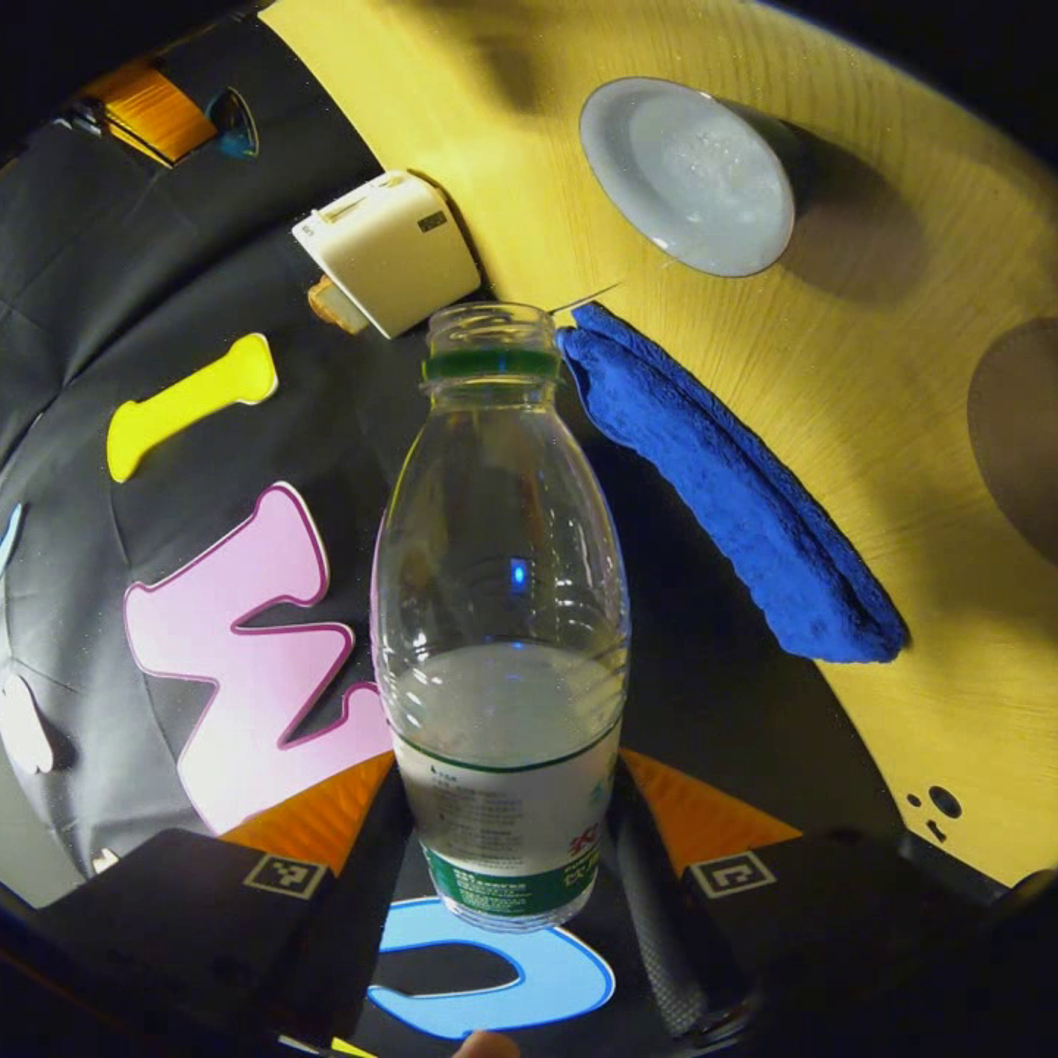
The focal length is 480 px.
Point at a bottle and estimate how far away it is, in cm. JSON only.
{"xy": [500, 585], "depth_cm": 8.9}
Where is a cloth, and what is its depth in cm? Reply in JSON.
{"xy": [832, 619], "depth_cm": 22.1}
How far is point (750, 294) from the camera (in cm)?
15.2
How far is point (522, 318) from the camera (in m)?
0.094
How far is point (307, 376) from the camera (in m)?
0.524
